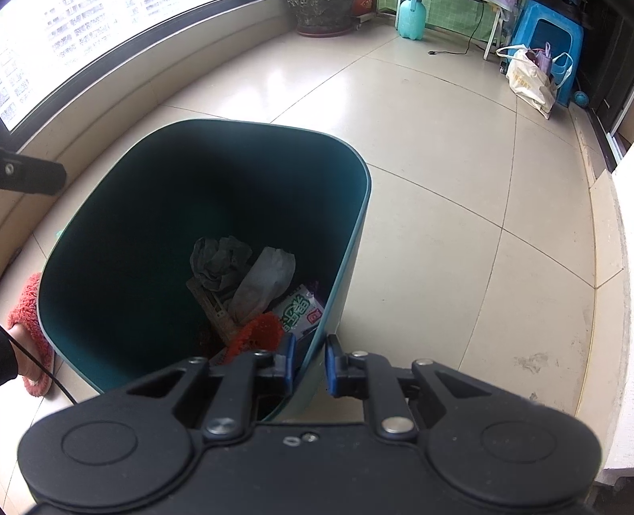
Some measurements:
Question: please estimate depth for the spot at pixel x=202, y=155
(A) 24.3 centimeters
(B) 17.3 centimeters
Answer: (A) 24.3 centimeters

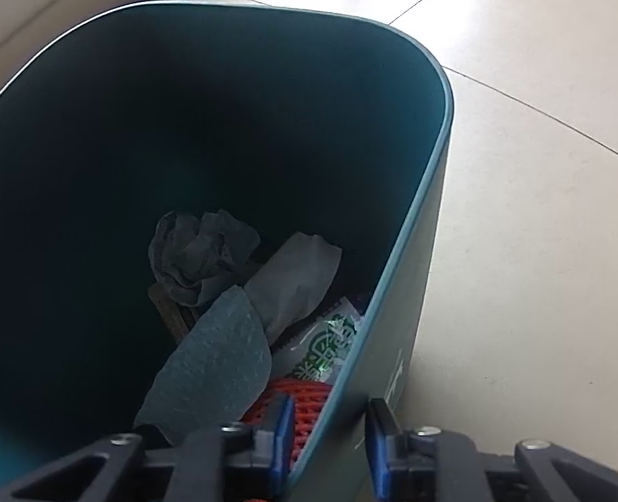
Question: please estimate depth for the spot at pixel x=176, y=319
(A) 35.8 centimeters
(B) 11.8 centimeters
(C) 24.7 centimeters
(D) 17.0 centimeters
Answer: (A) 35.8 centimeters

